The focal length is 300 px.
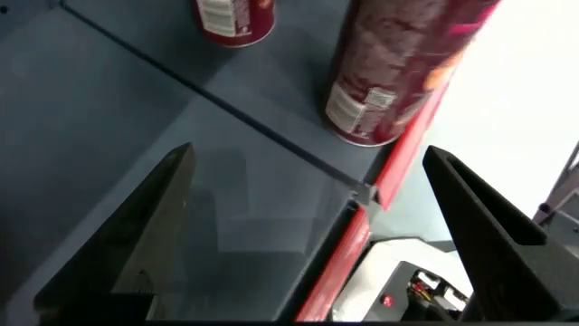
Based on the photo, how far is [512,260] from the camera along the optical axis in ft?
0.26

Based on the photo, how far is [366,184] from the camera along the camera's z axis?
8.18 inches

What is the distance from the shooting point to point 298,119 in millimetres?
221

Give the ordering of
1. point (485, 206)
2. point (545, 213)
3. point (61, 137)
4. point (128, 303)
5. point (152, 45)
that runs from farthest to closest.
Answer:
point (545, 213), point (152, 45), point (61, 137), point (485, 206), point (128, 303)

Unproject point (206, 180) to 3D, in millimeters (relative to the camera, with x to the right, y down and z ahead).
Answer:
(-55, 7, 200)

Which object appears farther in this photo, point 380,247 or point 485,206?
point 380,247

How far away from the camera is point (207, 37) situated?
23.9 cm

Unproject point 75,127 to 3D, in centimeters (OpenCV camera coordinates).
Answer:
(-14.9, -3.0, 20.7)

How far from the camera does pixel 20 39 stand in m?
0.23

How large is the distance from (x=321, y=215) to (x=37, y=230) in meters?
0.17

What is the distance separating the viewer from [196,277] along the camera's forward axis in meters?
0.18

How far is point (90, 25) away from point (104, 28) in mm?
13

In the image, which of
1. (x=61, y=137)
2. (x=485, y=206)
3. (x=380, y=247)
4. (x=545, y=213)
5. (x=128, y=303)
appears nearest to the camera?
(x=128, y=303)

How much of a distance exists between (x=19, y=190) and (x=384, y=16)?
234 mm

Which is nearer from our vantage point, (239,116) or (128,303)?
(128,303)

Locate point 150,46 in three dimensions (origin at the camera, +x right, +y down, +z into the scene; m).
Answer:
(-0.110, -0.098, 0.236)

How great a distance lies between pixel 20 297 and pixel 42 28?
19.9 cm

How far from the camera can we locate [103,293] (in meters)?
0.07

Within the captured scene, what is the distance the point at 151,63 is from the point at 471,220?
0.24 meters

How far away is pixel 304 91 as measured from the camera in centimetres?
23.0

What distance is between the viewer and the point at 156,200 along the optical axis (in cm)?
9.3

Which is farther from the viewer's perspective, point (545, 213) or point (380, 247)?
point (380, 247)

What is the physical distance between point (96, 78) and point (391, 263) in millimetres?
882
